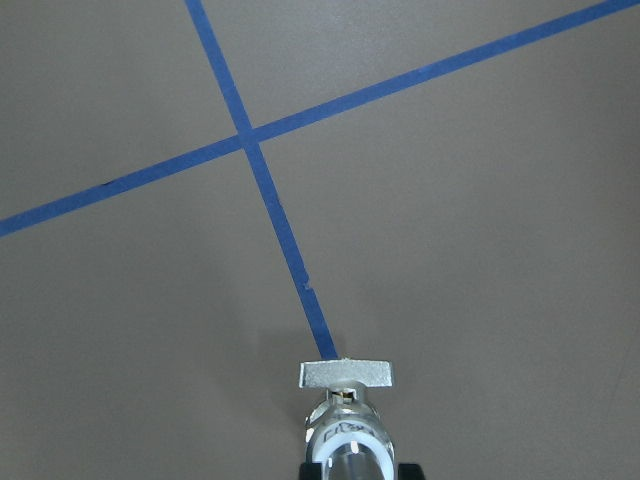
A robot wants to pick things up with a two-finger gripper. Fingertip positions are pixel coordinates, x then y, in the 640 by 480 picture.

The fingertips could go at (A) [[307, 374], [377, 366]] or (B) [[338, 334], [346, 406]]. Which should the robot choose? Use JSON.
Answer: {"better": "B", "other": "too_narrow"}

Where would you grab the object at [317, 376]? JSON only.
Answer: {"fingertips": [[341, 335], [343, 406]]}

